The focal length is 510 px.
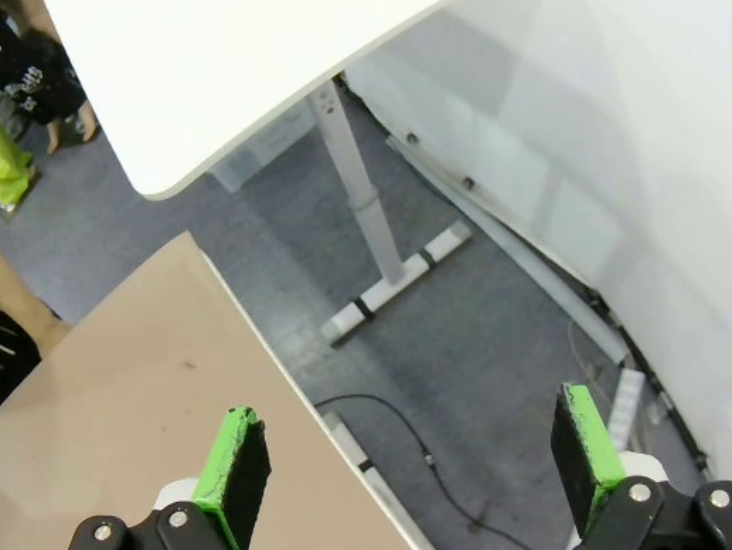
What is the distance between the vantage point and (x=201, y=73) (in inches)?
23.95

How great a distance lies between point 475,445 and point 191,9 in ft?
3.777

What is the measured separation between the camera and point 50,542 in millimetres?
417

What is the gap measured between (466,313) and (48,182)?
1.944 metres

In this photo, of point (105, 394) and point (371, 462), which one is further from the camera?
point (371, 462)

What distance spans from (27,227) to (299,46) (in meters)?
1.942

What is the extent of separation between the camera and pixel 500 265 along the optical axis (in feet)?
4.817

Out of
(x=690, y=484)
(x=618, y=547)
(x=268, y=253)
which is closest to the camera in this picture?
(x=618, y=547)

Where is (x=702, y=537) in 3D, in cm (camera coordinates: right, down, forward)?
(6.4, 4.9, 7.3)

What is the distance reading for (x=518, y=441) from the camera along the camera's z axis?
1224mm

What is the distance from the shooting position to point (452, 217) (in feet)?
4.989

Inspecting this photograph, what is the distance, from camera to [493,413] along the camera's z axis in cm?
127.0

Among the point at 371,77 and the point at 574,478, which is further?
the point at 371,77

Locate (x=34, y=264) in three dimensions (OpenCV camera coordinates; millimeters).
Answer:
(-1371, -56, 1807)

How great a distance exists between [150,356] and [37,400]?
0.168 m

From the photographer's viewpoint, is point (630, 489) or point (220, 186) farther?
point (220, 186)

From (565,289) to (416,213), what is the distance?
1.665ft

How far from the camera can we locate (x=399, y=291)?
1471mm

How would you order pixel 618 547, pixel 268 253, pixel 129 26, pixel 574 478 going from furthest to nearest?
pixel 268 253, pixel 129 26, pixel 574 478, pixel 618 547

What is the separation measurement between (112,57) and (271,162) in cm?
114.0

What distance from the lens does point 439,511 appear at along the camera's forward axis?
117.1 centimetres

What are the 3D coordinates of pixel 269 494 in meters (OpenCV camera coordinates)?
(-0.087, 0.197, 0.426)

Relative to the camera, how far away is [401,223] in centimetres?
154.5
